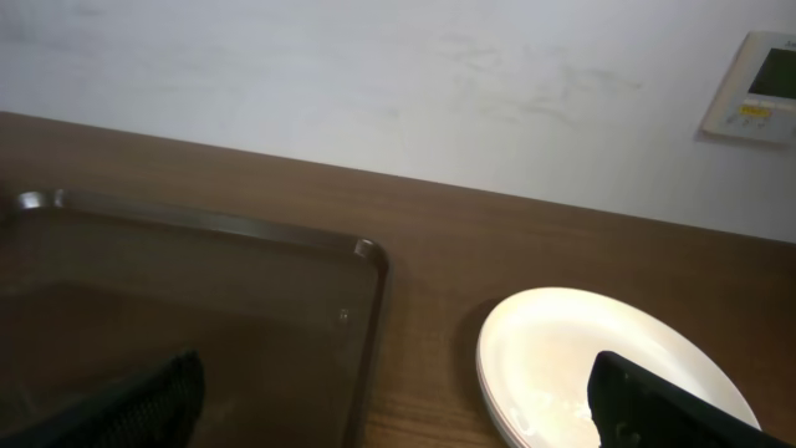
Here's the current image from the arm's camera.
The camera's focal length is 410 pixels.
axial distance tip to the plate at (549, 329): 20.8 cm.
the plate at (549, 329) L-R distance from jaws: Right 13.2 cm.
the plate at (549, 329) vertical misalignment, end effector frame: Down 15.7 cm.
